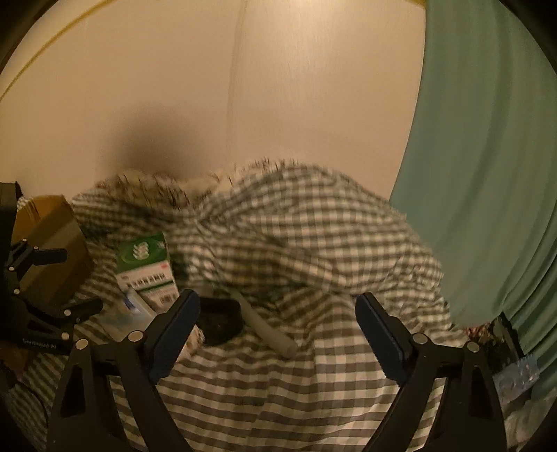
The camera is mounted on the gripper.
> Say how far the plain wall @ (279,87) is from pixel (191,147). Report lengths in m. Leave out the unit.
0.20
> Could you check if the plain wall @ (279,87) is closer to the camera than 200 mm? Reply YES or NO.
NO
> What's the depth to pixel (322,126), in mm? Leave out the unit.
347
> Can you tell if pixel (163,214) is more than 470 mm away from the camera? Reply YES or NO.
NO
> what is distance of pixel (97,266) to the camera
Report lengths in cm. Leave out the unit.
30
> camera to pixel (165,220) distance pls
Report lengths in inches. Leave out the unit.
14
